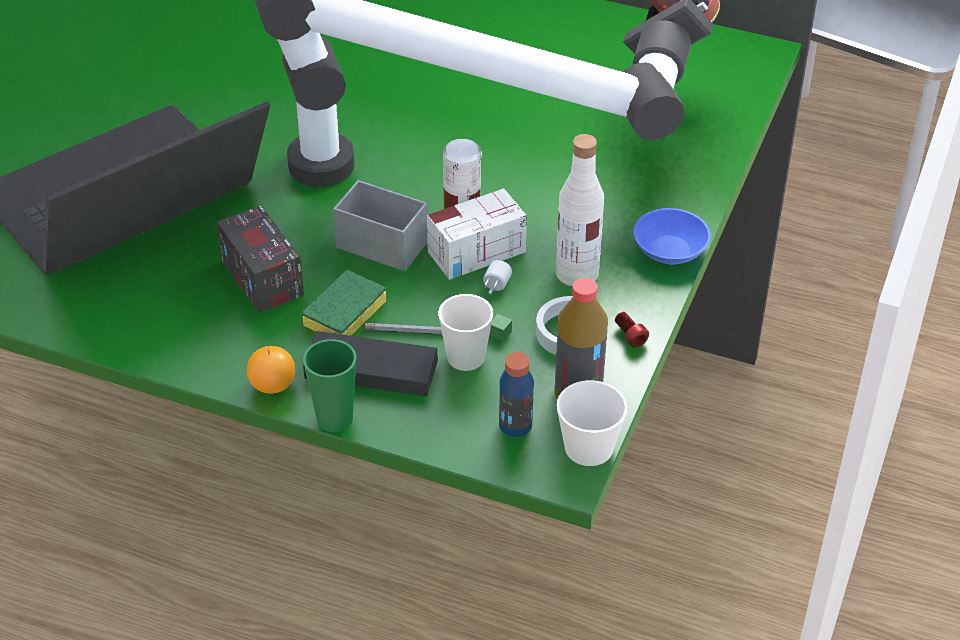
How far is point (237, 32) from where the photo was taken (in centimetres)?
275.5

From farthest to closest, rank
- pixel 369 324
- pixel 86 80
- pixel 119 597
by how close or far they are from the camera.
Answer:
pixel 119 597, pixel 86 80, pixel 369 324

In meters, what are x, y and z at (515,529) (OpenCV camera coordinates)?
(0.063, 0.369, 2.968)

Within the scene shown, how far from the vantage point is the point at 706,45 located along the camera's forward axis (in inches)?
107.55

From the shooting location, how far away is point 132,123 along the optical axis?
2563 millimetres

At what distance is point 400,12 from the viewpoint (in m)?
2.29

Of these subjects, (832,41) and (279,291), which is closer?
(279,291)

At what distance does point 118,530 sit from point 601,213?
1.19 m

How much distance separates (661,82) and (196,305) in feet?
2.31

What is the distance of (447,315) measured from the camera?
7.203 ft

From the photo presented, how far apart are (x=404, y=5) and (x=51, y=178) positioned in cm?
68.5

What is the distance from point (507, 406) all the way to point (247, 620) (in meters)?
0.94

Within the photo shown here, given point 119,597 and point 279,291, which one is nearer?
point 279,291

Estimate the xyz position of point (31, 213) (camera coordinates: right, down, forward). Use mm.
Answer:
(-642, -152, 2411)

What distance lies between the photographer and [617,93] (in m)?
2.30

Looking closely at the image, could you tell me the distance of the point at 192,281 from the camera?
233.0 centimetres

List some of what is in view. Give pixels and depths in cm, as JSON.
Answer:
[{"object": "bolt", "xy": [632, 330], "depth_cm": 222.2}, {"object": "bottle", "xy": [581, 338], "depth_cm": 207.0}]

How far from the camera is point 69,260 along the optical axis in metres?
2.34
